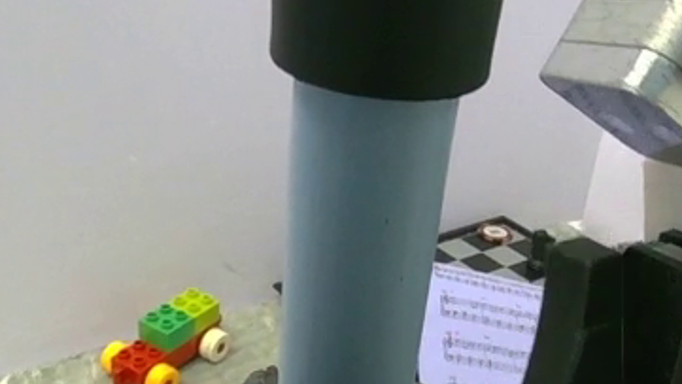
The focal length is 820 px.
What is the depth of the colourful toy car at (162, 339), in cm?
66.6
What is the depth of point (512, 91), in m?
0.851
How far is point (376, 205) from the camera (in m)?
0.093
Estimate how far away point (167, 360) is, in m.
0.659
